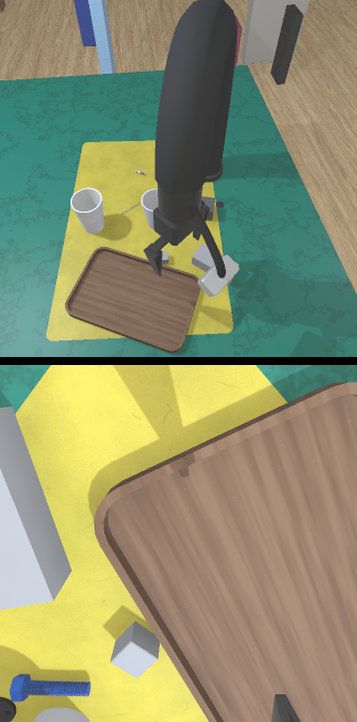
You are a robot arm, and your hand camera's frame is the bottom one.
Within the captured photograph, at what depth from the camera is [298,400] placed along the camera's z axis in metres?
0.169

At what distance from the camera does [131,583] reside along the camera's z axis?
0.203 metres

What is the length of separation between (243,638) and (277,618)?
0.026 m

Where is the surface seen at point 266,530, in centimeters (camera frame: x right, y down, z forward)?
(5.1, -0.8, 20.2)

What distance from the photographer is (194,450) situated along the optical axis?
174mm

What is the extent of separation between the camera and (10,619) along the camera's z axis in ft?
0.762

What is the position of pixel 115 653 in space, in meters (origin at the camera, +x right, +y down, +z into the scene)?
(-0.039, 0.068, 0.222)

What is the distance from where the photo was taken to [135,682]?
25.4 centimetres

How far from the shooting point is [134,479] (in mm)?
180

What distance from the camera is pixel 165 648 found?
222 millimetres

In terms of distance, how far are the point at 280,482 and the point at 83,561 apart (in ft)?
0.404

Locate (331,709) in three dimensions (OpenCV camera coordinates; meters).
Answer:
(0.114, 0.124, 0.259)

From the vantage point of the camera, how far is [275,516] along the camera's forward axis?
198mm

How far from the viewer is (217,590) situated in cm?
21.8
